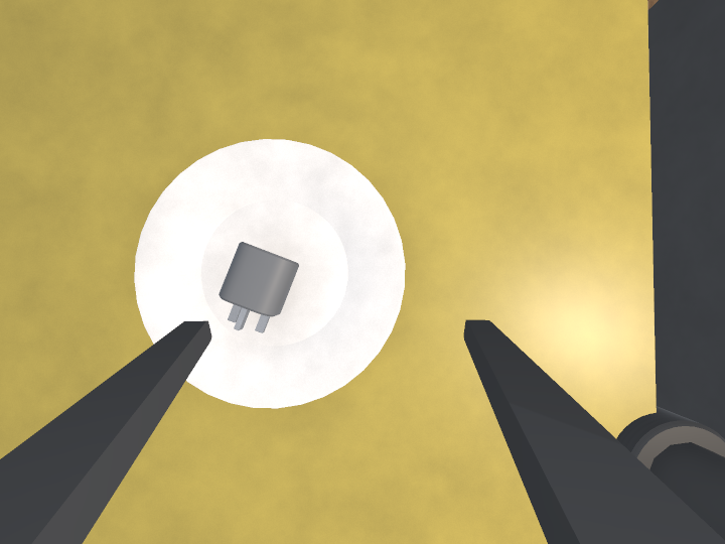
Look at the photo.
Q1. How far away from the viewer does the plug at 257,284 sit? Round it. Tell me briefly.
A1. It's 24 cm away.

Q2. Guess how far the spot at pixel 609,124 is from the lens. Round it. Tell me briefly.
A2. The spot at pixel 609,124 sits about 29 cm away.

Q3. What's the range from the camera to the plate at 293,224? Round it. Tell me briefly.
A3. Approximately 28 cm.

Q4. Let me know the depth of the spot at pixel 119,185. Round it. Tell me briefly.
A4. Approximately 28 cm.

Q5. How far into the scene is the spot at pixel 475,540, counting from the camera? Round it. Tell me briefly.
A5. About 27 cm.

